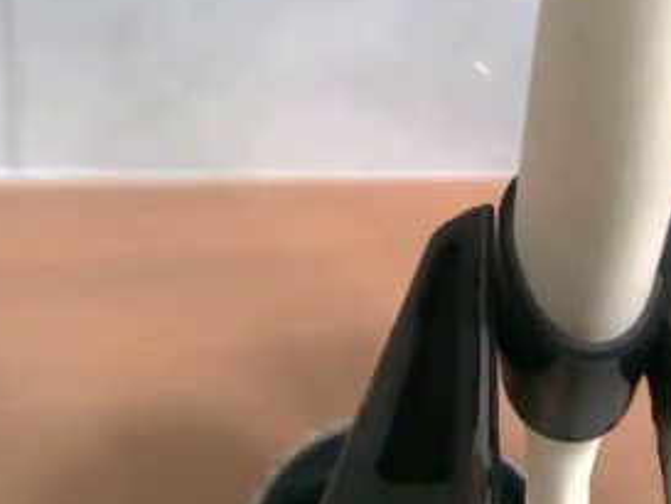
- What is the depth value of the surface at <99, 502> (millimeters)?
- Estimated at 564mm.
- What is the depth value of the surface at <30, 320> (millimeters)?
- Estimated at 671mm.
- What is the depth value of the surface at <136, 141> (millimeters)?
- Estimated at 826mm.
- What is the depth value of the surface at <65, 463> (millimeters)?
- Estimated at 582mm.
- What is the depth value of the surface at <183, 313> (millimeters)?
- Estimated at 705mm.
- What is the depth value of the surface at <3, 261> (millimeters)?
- Estimated at 707mm.
